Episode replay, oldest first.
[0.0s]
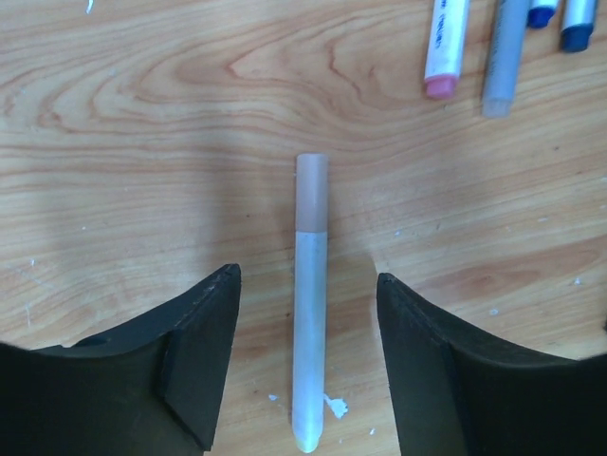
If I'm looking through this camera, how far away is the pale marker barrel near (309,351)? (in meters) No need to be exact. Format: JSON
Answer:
{"estimate_m": 0.15}
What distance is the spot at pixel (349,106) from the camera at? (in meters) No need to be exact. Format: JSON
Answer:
{"estimate_m": 0.15}
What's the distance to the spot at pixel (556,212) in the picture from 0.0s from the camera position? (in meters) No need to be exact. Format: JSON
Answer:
{"estimate_m": 0.16}
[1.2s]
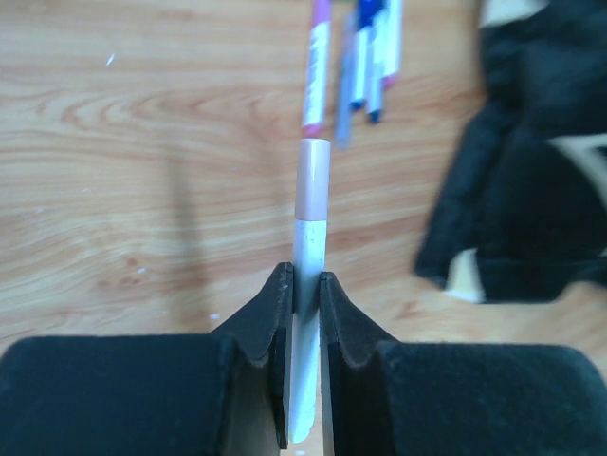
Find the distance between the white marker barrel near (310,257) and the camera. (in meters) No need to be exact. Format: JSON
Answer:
{"estimate_m": 0.14}
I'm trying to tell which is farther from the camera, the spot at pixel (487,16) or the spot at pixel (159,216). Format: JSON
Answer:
{"estimate": "spot at pixel (487,16)"}
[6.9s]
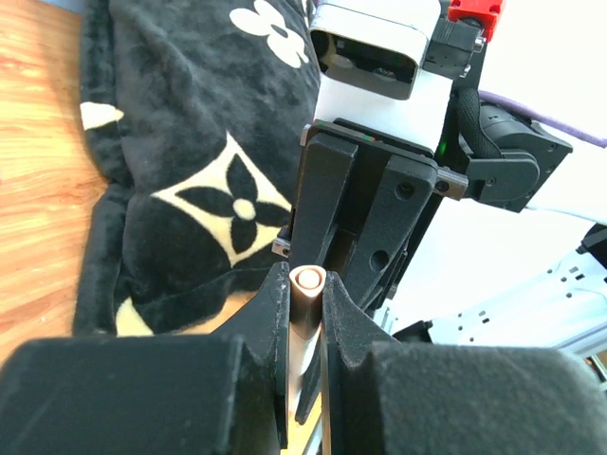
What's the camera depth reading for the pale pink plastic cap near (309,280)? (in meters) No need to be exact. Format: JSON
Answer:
{"estimate_m": 0.13}
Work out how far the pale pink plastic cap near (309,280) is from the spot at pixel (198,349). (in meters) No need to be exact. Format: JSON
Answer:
{"estimate_m": 0.09}
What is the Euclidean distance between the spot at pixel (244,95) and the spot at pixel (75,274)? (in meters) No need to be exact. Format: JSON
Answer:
{"estimate_m": 0.25}
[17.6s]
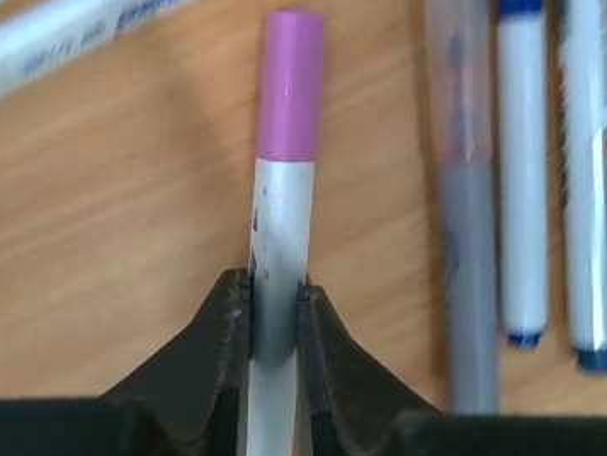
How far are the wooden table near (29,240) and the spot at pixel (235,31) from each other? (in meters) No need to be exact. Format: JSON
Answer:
{"estimate_m": 0.07}
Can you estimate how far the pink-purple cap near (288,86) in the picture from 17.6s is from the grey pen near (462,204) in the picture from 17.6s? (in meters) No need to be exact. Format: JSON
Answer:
{"estimate_m": 0.05}
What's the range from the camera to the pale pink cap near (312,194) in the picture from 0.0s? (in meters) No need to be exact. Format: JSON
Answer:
{"estimate_m": 0.14}
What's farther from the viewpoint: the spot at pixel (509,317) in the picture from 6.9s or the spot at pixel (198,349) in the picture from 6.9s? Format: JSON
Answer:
{"estimate": "spot at pixel (509,317) in the picture from 6.9s"}
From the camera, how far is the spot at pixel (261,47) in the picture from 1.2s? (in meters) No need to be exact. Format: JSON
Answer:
{"estimate_m": 0.28}
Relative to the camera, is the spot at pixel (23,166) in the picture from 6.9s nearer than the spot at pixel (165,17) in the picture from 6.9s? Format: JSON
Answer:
{"estimate": true}
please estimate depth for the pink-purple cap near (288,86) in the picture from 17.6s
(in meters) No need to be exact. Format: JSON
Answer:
{"estimate_m": 0.13}
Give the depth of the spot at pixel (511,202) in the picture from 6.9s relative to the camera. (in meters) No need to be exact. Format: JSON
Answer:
{"estimate_m": 0.26}
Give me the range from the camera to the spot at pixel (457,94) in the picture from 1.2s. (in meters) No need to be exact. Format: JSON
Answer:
{"estimate_m": 0.35}
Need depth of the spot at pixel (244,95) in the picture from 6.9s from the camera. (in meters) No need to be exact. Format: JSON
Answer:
{"estimate_m": 0.41}
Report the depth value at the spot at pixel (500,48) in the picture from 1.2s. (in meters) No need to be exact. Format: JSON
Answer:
{"estimate_m": 0.34}
